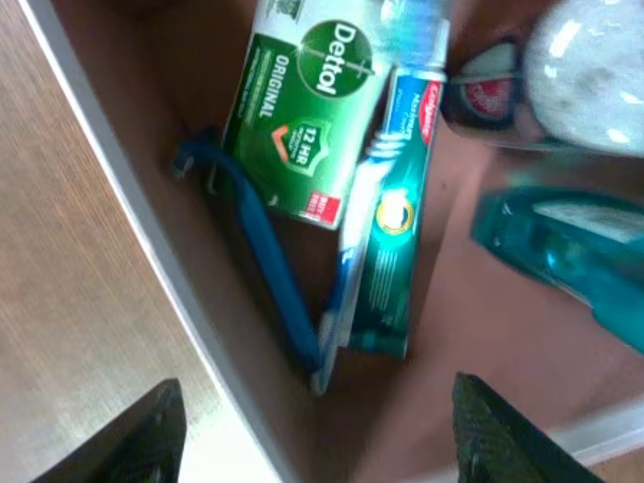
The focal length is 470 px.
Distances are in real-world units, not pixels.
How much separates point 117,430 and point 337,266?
147mm

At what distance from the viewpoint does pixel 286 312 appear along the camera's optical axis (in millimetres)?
208

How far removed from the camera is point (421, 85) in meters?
0.184

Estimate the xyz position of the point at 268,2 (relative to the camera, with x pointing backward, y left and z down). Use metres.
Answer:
(-0.172, 0.020, -0.090)

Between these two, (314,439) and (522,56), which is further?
(314,439)

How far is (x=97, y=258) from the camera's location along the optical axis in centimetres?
22.0

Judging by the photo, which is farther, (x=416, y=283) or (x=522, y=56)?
(x=416, y=283)

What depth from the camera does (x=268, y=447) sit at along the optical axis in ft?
0.460

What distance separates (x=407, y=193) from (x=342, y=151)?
0.112 feet

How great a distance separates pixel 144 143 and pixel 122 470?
10.3 cm

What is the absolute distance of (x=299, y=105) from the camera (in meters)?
0.180

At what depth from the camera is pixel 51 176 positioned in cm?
21.1

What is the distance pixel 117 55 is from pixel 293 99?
2.53 inches

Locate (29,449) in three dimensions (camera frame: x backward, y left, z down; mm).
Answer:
(-243, 156, 111)

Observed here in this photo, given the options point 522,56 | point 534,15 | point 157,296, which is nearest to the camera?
point 522,56

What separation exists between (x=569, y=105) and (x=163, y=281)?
11.2 cm

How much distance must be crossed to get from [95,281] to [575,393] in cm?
20.9

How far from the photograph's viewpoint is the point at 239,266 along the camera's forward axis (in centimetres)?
20.1

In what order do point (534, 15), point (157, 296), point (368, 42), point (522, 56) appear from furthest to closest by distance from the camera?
point (157, 296) > point (534, 15) > point (368, 42) > point (522, 56)

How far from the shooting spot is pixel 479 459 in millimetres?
80

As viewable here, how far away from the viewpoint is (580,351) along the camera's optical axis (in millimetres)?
188

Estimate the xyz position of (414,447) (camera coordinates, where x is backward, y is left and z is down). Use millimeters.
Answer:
(-173, -34, 75)

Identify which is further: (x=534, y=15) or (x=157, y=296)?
(x=157, y=296)
